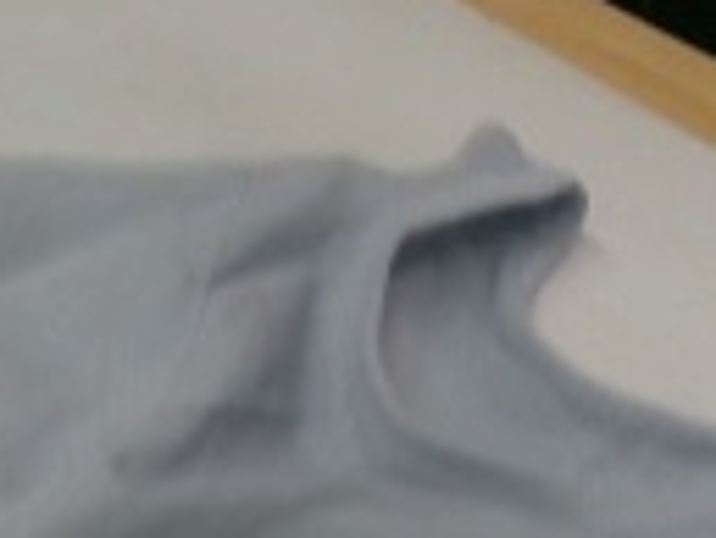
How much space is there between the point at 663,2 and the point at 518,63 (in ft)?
4.040

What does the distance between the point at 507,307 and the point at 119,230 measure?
0.116m

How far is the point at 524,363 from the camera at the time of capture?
343 millimetres

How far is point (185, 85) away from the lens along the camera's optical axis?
1.580ft

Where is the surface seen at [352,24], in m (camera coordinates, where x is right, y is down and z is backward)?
(-0.005, -0.105, -0.543)

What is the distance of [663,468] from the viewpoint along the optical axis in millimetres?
317

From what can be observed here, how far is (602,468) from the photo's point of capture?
31.3cm

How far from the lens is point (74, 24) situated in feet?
1.698

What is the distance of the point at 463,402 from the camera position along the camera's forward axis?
0.329 m

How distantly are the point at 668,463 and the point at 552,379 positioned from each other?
1.47 inches

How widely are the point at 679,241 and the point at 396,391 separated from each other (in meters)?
0.151

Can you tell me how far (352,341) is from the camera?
0.317 m

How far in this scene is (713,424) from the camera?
1.096 ft

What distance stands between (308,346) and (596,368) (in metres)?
0.097

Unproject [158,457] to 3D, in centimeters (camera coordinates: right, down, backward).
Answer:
(-4.3, 4.1, -25.5)

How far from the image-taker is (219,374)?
28.4 centimetres

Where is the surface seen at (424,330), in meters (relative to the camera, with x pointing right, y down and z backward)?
(0.017, 0.018, -0.345)
